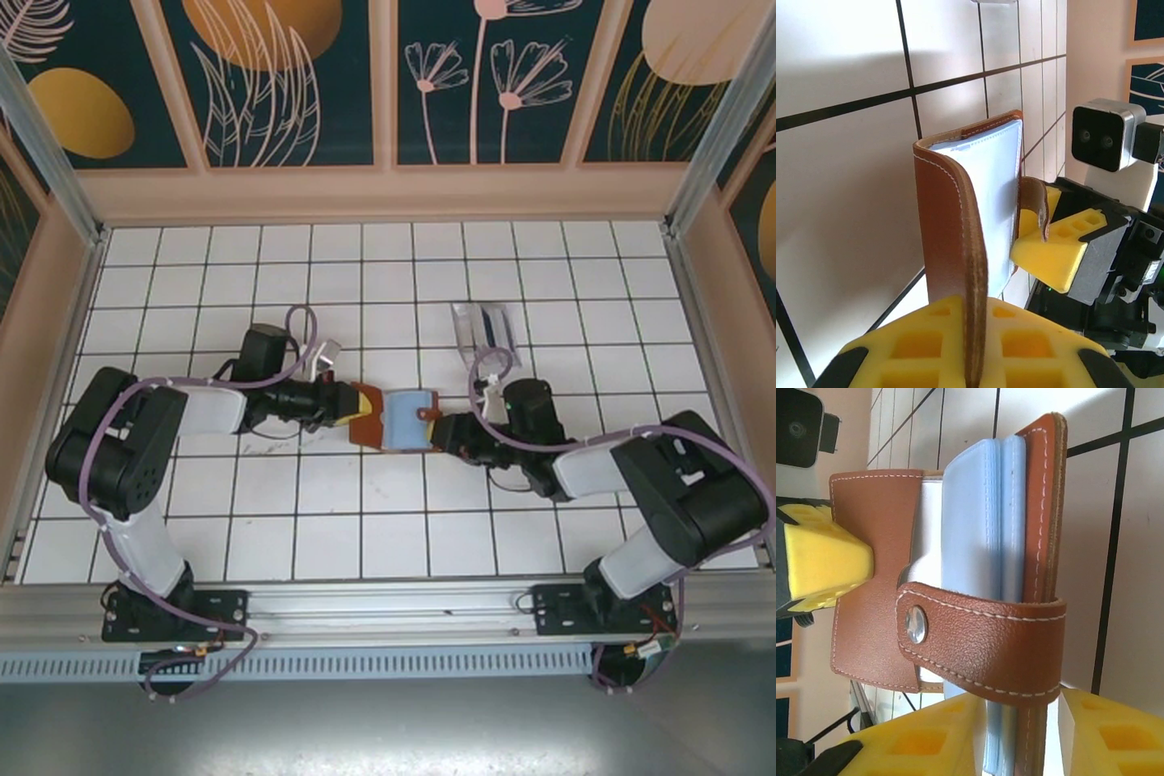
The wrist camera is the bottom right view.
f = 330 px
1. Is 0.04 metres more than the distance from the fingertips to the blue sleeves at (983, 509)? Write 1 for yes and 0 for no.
0
